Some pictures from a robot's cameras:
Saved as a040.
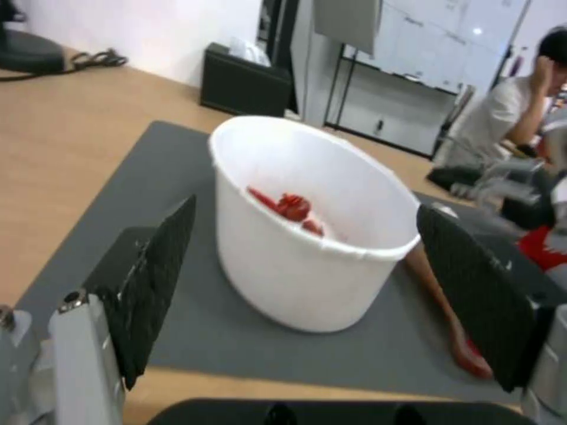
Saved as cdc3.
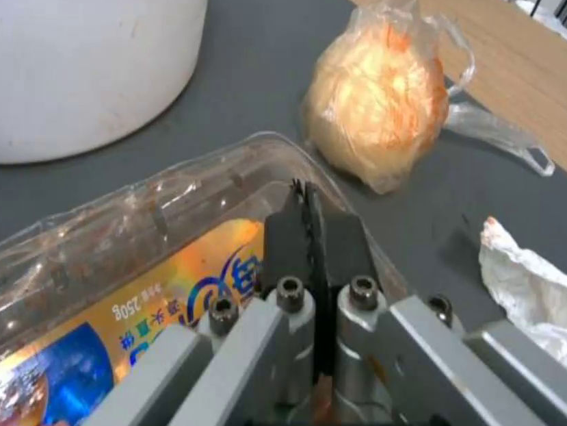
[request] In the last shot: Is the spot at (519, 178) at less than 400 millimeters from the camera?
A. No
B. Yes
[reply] B.
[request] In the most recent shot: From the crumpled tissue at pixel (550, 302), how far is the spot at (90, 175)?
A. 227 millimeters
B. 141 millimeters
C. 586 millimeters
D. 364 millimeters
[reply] A.
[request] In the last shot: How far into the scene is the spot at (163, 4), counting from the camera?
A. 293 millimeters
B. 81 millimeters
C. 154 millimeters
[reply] C.
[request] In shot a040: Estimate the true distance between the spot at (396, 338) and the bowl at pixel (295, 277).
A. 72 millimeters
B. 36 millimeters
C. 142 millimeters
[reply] C.
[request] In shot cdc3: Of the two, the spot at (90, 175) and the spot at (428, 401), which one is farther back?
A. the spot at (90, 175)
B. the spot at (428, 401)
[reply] A.
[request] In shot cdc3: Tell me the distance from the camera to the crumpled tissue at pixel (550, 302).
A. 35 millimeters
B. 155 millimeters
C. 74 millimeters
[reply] B.
